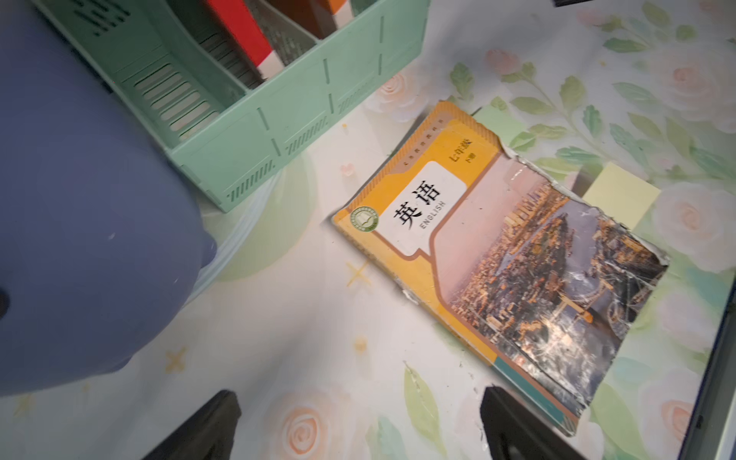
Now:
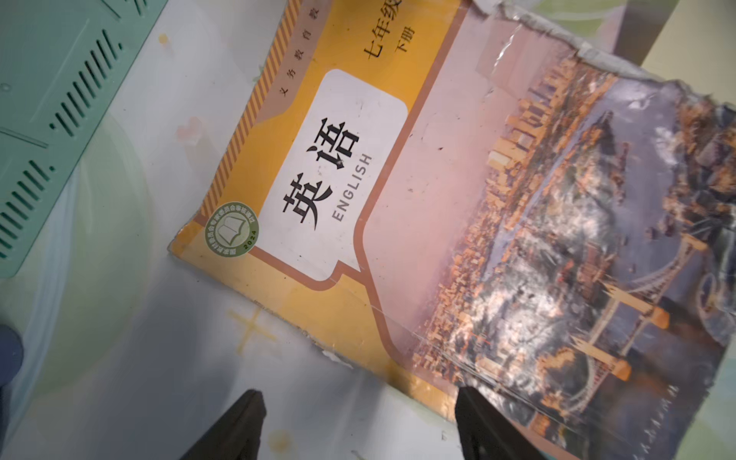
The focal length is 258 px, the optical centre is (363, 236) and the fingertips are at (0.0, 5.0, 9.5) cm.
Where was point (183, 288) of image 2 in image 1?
[323, 244]
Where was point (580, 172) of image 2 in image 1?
[550, 236]
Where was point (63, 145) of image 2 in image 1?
[284, 157]
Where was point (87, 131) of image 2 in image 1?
[294, 154]
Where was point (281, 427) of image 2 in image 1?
[364, 335]
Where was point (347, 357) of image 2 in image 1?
[417, 295]
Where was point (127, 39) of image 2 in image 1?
[330, 121]
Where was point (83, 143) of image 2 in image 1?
[289, 159]
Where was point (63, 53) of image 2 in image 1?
[309, 120]
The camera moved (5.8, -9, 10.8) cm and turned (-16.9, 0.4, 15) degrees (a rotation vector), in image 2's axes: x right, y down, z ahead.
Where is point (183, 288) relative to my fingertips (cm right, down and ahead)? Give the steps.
Same point in image 1: (323, 244)
Lens distortion: small
With the camera's turn undone = (323, 244) rotated by (16.9, -0.4, -15) degrees = (313, 178)
Parallax in x = 313 − 183 = 130 px
Pixels from centre = 313 − 363 = -50 px
Depth = (focal length × move right − pixels from centre × move ahead) ÷ parallax = (258 × 5.8 − (-50) × 10.8) ÷ 130 = (1496.4 − (-540)) ÷ 130 = 2036.4 ÷ 130 = 15.7 cm
Right of the camera ≈ -11.0 cm
Down from the camera ≈ 3.0 cm
From the fingertips = (right, down, depth) − fingertips = (-11.0, 3.0, 15.7) − (0.0, 5.0, 9.5) = (-11.0, -2.0, 6.2) cm
Between the fingers? no
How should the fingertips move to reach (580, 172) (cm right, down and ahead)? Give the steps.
Same point in image 1: (550, 236)
Lens distortion: small, but non-square pixels can throw off triangulation
Depth by eye ≈ 12.4 cm
Right of the camera ≈ 10.5 cm
Down from the camera ≈ -2.9 cm
From the fingertips = (right, down, depth) − fingertips = (10.5, -2.9, 12.4) − (0.0, 5.0, 9.5) = (10.5, -7.9, 2.9) cm
Between the fingers? no
